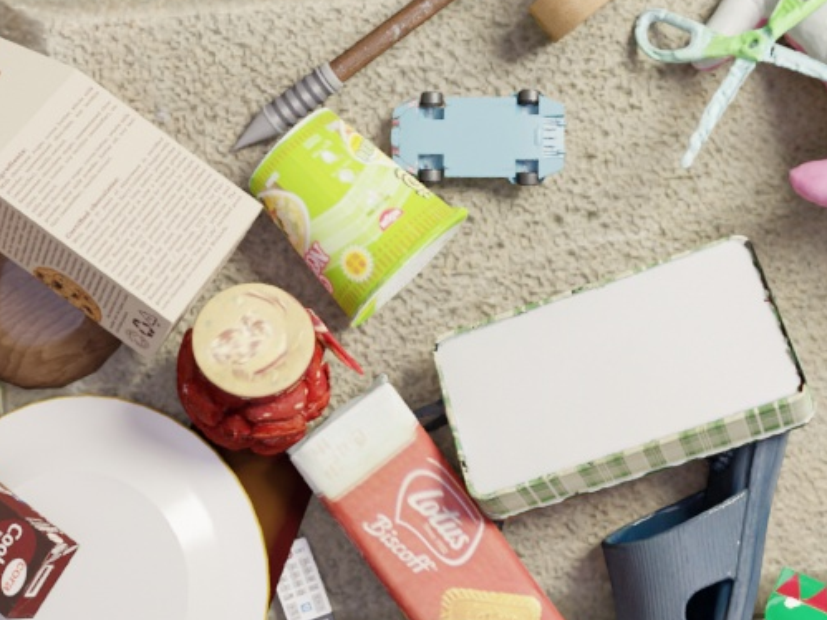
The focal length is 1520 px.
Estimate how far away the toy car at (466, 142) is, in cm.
95.4
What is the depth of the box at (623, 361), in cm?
89.7
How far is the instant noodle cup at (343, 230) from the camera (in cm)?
92.1
